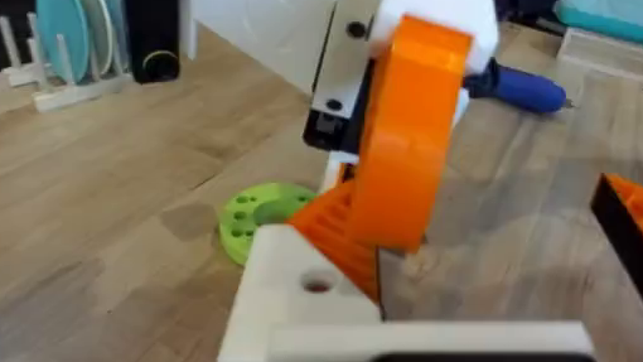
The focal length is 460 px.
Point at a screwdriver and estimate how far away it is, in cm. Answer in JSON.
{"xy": [523, 83], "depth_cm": 62.1}
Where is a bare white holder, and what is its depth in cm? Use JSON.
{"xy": [54, 96], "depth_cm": 48.3}
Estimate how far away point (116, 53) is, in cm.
50.7
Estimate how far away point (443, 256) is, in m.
0.392
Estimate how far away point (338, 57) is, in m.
0.207
